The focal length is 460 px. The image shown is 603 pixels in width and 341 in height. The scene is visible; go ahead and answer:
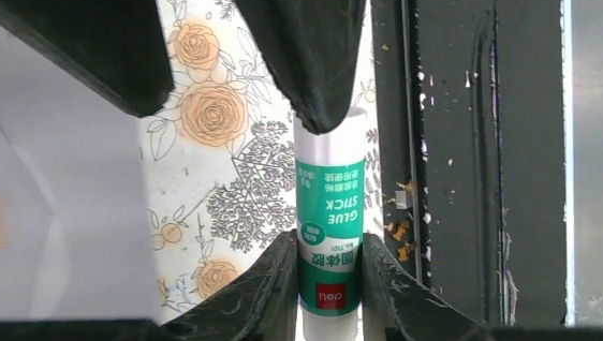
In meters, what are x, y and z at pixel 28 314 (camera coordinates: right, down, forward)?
(-0.158, 0.084, 0.276)

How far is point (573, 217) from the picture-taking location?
34.8 centimetres

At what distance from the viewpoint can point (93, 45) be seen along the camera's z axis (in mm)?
91

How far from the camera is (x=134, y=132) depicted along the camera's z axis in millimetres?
282

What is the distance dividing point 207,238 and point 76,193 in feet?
0.26

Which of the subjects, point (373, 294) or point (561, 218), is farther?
point (561, 218)

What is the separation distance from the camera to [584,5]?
33.9 centimetres

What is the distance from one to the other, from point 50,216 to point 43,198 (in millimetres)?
11

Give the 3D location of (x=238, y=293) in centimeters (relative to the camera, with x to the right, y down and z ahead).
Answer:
(-1.3, 2.5, 9.3)

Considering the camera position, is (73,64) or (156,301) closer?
(73,64)

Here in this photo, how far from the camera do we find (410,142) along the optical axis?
1.057 feet

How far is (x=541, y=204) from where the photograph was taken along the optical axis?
340mm

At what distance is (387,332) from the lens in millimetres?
77

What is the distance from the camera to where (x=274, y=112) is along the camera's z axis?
0.30 metres

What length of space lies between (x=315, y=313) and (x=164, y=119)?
7.40 inches

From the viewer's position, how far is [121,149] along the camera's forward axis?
0.923ft

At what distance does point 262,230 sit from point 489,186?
0.17 meters

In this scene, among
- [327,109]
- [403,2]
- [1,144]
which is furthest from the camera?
[403,2]

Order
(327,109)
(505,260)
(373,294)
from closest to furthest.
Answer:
1. (327,109)
2. (373,294)
3. (505,260)

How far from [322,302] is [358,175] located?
0.04 m

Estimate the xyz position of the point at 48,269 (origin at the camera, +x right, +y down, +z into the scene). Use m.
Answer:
(-0.146, 0.058, 0.277)

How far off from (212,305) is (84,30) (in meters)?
0.06
